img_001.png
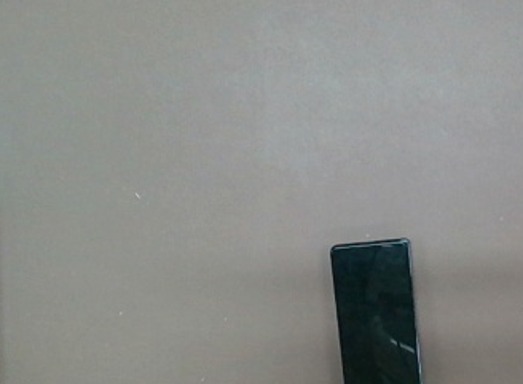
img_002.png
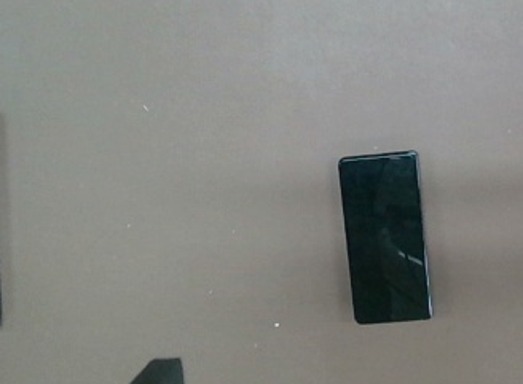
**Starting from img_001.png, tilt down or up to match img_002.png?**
Down.

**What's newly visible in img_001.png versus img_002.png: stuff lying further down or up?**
Up.

